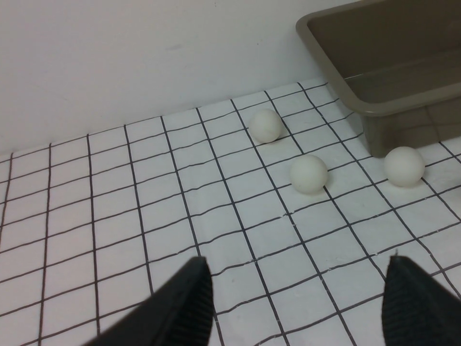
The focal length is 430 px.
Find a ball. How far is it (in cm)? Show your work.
Pixel: (404, 164)
Endpoints: (383, 166), (424, 166)
Apparent size = 424 - 383 = 41 px
Actual size ~ 4.0 cm
Depth = focal length * actual size / apparent size = 430 * 4.0 / 41 = 42.0 cm
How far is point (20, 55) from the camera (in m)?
0.48
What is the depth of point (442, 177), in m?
0.46
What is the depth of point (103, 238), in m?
0.44
